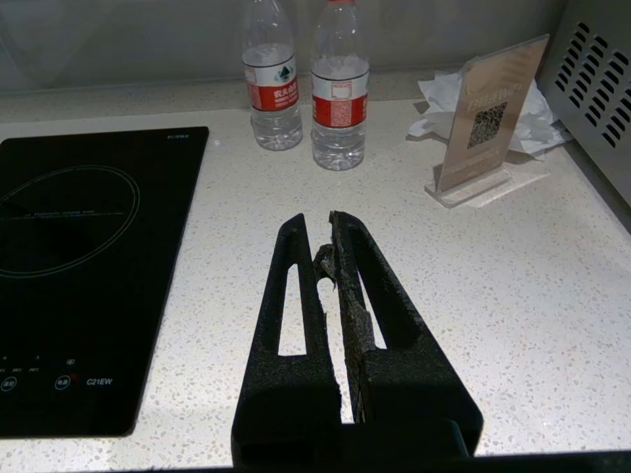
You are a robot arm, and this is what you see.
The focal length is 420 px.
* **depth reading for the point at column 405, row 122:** 59 cm
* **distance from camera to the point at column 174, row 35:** 59 cm
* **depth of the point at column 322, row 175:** 52 cm
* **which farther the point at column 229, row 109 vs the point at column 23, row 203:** the point at column 229, row 109
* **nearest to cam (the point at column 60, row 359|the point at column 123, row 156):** the point at column 60, row 359
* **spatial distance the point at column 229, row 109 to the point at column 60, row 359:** 42 cm
